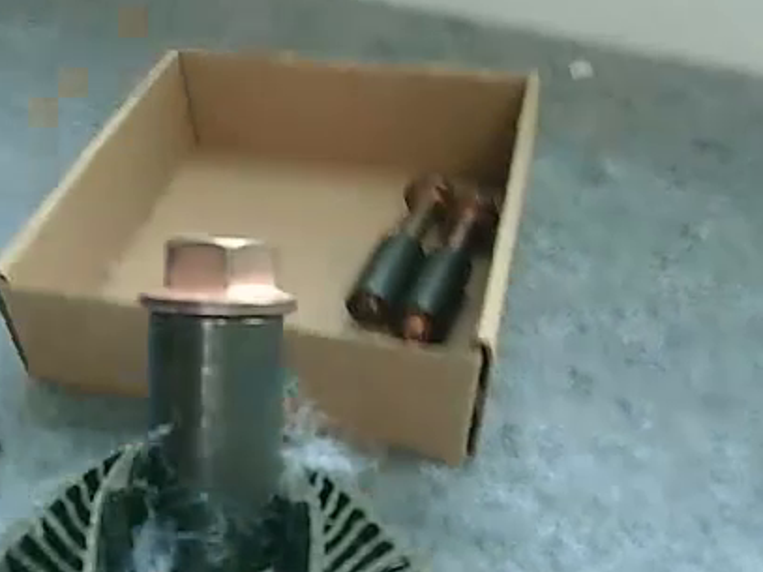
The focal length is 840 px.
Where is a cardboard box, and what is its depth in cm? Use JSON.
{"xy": [98, 336], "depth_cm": 26.2}
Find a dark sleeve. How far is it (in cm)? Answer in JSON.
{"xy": [222, 392], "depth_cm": 10.7}
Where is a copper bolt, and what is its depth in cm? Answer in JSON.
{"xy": [224, 272], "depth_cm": 10.7}
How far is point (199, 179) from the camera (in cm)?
37.2
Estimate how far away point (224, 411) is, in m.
0.108
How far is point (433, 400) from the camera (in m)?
0.237
